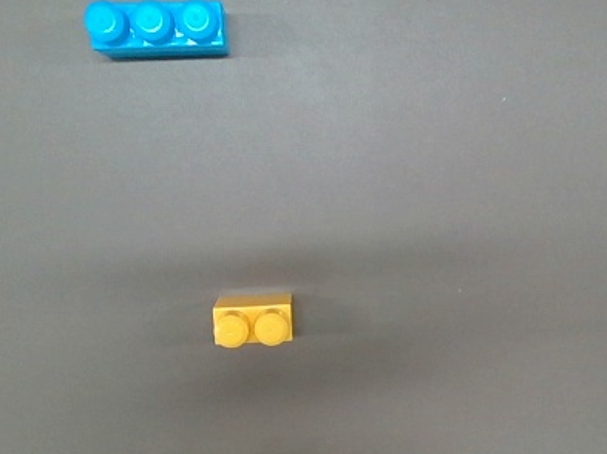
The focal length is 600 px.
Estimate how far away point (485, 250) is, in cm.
52.6
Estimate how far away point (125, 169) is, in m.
0.483
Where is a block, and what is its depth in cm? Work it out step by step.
Pixel: (145, 30)
Opposite edges: (87, 30), (224, 28)
Span in pixels = √((224 - 87)² + (30 - 28)²) = 137 px
Actual span ≈ 9.4 cm
Distance from the camera = focal length · actual span / span in pixels = 600 · 9.4 / 137 = 41.2 cm
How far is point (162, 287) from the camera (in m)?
0.507
